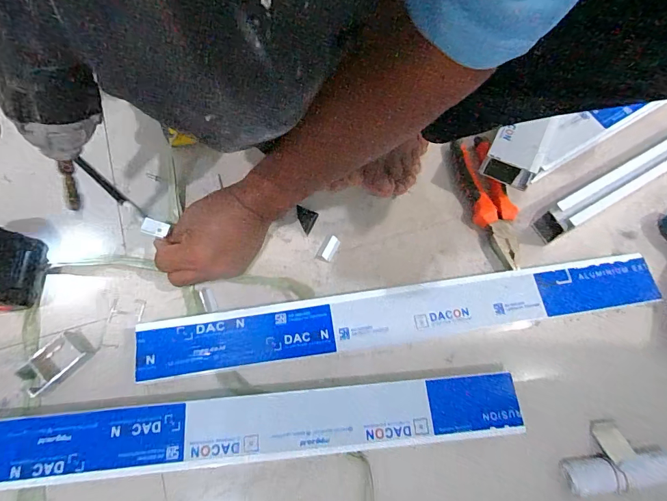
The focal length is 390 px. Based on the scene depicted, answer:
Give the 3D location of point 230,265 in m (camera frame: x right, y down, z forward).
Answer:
(-0.110, 0.017, 0.415)

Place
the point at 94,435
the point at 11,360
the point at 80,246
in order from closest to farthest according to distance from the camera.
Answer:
the point at 94,435 → the point at 11,360 → the point at 80,246

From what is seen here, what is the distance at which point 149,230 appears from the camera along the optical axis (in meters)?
0.436

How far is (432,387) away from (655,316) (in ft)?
0.983

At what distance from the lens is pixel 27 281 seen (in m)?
0.407

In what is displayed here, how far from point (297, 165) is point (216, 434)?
26.6 cm

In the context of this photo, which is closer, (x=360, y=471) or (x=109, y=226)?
(x=360, y=471)

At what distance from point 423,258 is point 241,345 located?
0.241 m

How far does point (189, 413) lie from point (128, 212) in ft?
0.837

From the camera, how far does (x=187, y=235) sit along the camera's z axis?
0.405 m

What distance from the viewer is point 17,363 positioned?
411mm

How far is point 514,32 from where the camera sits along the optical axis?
0.689ft

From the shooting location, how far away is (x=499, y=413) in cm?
38.8

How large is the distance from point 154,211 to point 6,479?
29.6 centimetres

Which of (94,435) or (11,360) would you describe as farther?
(11,360)

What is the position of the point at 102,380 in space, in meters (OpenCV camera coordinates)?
(-0.247, 0.140, 0.414)

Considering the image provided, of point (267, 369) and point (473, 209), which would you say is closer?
point (267, 369)

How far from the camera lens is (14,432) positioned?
14.17 inches

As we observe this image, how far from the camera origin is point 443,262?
0.485 m

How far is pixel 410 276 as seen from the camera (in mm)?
470

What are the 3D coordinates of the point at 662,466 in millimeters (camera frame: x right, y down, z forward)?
(330, 216, 393)

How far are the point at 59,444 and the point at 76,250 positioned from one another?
21.3 centimetres

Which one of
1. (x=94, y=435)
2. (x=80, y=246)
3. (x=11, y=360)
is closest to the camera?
(x=94, y=435)
